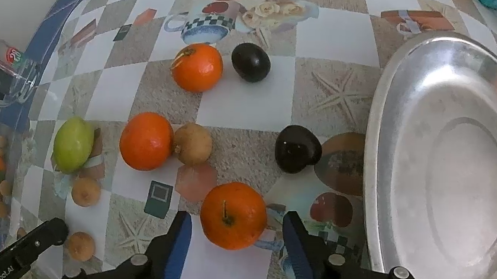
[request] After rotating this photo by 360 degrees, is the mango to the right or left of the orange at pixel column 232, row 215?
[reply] left
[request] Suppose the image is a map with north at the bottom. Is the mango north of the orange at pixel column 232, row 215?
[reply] no
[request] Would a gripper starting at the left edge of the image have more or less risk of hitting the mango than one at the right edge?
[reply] more
